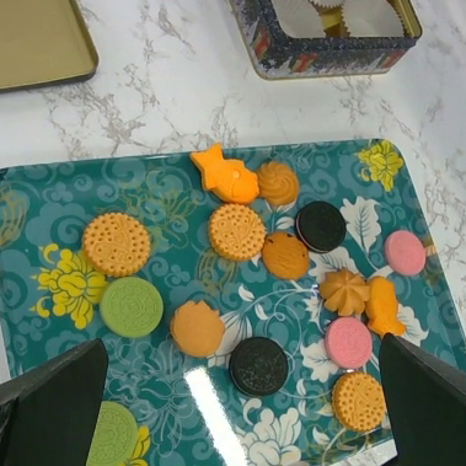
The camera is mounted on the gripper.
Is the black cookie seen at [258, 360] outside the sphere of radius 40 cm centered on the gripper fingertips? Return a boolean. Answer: False
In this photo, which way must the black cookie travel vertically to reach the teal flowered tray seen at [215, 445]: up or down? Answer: Down.
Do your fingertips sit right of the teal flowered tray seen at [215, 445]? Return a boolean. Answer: True
